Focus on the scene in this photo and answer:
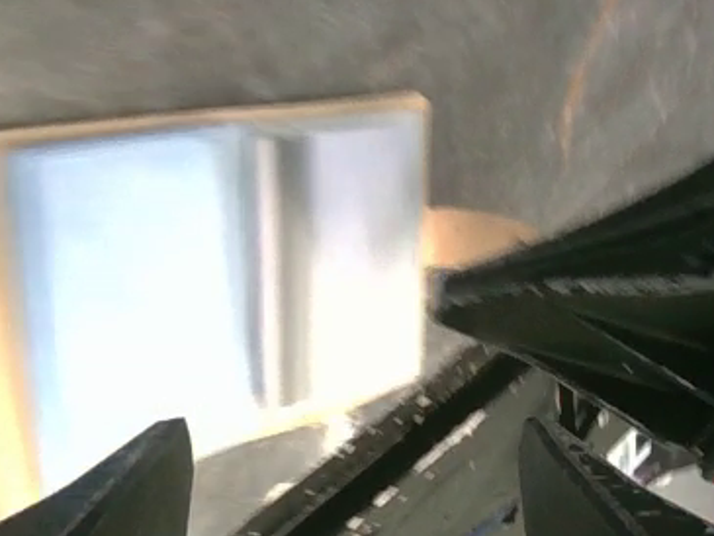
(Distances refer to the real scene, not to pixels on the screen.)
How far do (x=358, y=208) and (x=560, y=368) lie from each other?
84mm

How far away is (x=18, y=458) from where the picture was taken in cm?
22.0

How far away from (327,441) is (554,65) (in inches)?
6.75

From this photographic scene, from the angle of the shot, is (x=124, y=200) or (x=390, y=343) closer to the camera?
(x=124, y=200)

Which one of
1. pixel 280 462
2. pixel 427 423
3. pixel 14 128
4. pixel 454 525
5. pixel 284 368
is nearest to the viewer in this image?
pixel 14 128

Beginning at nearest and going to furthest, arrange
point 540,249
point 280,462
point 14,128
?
point 14,128, point 540,249, point 280,462

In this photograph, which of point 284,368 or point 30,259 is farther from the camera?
point 284,368

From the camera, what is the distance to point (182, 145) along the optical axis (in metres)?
0.225

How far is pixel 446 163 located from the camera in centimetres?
30.9

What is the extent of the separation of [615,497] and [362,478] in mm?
229

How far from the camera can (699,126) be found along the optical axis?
1.433ft

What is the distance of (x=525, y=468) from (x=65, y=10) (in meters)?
0.149

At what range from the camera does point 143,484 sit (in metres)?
0.112

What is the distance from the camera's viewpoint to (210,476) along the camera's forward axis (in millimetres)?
266

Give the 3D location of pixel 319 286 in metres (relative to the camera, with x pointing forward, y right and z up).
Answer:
(0.268, -0.012, -0.006)

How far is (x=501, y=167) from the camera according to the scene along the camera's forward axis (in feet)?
1.087

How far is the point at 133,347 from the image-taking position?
9.21 inches

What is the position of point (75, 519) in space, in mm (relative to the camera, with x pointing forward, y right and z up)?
(95, -32, -29)

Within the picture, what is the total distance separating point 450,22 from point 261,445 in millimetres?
156

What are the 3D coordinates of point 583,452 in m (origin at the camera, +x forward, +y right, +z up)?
(0.121, 0.033, -0.027)

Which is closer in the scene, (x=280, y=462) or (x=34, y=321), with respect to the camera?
(x=34, y=321)

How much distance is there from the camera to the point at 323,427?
29.6 cm

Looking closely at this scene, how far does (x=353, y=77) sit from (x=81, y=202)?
9.8cm
